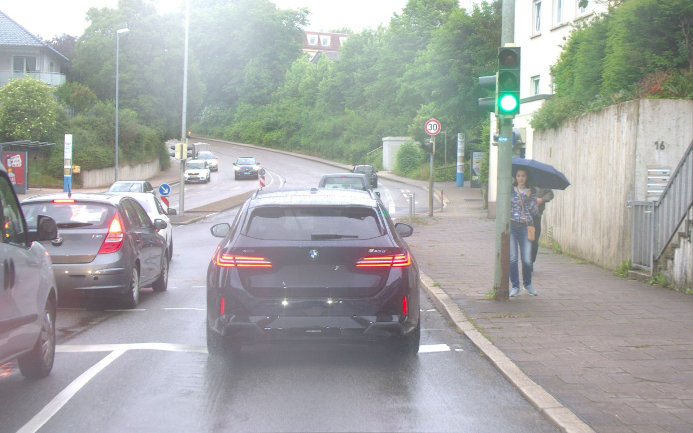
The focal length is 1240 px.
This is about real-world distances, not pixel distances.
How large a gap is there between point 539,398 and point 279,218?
250 centimetres

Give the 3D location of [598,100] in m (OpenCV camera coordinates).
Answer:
(4.97, -2.17, 24.19)

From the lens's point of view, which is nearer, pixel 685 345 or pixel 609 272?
pixel 685 345

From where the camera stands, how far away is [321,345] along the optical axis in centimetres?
968

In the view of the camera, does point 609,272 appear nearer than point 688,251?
No

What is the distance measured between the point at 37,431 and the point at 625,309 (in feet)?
28.3

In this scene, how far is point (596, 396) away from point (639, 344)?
2.96 metres

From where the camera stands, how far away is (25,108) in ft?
256

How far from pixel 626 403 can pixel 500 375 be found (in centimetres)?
163

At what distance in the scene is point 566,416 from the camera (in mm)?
8071

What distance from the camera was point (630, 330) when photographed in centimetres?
1255

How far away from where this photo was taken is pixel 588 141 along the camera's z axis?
23694 mm

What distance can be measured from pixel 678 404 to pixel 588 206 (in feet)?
49.5

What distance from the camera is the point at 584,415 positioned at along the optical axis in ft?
26.6

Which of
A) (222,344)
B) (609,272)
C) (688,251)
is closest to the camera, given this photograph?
(222,344)

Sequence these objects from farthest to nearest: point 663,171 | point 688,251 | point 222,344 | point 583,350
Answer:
point 663,171 > point 688,251 > point 583,350 > point 222,344

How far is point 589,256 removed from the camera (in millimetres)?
23158

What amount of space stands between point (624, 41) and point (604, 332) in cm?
1149

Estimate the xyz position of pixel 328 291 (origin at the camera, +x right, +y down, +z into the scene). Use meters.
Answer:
(-0.12, 0.61, 9.68)

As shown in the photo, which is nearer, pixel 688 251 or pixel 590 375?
pixel 590 375

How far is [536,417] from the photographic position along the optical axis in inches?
329

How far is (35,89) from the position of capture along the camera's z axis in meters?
78.8

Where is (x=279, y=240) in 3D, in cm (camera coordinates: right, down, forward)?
(-51, 22, 981)
